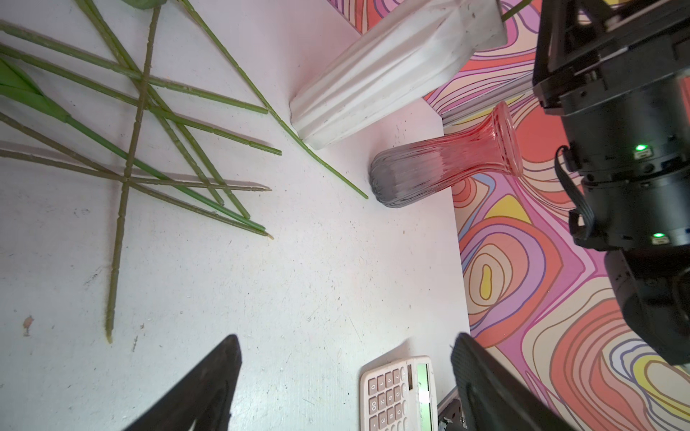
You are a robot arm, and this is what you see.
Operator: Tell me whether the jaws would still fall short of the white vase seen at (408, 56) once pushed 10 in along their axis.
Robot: no
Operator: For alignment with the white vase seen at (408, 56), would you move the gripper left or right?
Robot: right
